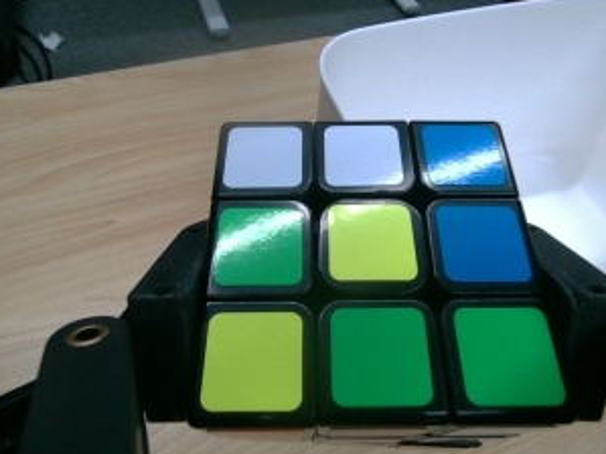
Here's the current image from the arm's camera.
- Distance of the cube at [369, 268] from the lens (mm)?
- 78 millimeters.
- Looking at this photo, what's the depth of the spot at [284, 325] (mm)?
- 74 millimeters.
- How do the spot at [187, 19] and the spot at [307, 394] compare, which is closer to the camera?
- The spot at [307, 394].
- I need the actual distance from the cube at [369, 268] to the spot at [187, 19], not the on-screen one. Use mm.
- 1731 millimeters.
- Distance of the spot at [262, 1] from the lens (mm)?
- 1676 millimeters.
